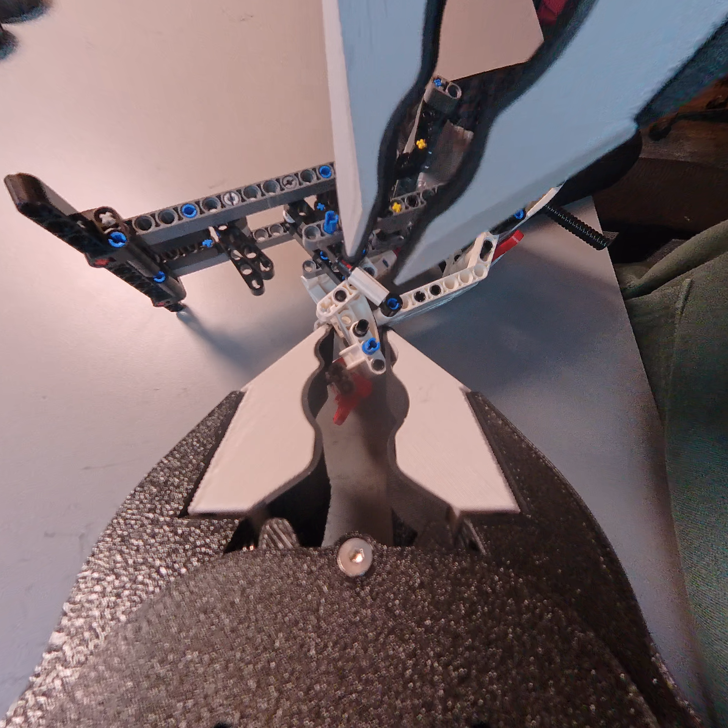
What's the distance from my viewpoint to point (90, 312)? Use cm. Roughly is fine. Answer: 17
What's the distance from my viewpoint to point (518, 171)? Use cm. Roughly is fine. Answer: 7
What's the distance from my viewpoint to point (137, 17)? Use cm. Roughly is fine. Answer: 26
